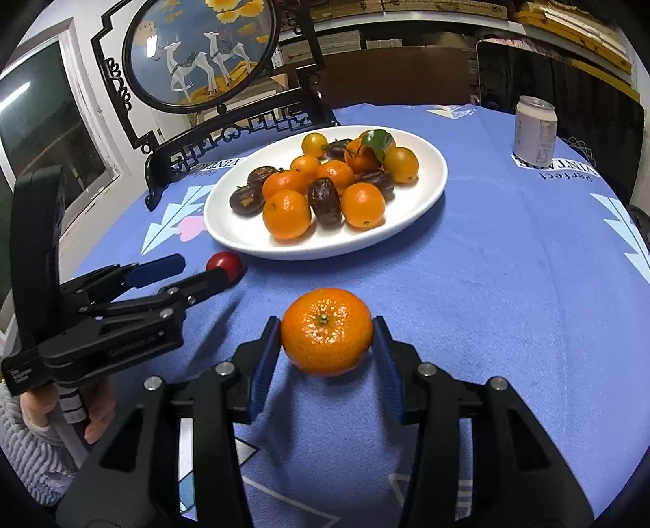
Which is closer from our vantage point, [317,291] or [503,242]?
[317,291]

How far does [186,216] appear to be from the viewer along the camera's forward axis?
316mm

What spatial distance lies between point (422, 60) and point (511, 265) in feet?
3.307

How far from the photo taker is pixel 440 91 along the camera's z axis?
0.777 m

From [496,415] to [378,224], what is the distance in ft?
0.565

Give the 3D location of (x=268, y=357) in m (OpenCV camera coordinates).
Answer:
(-0.022, 0.038, 0.089)

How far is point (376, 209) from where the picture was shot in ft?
0.608

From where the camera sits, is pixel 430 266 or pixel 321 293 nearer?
pixel 321 293

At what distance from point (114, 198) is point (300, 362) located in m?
1.417

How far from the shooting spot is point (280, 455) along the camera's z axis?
0.105 m

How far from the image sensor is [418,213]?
163 millimetres

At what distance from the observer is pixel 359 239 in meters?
0.157

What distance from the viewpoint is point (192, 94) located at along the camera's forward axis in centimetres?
33.5

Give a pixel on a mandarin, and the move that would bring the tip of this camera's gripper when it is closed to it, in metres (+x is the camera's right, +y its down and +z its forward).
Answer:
(326, 331), offset (-0.001, -0.005, -0.026)

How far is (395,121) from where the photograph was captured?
0.395 meters

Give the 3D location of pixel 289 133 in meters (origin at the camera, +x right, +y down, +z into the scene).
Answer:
(-0.072, -0.247, 0.449)

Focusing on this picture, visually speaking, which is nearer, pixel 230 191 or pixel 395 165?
pixel 395 165

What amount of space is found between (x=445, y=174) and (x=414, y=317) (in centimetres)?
12.7
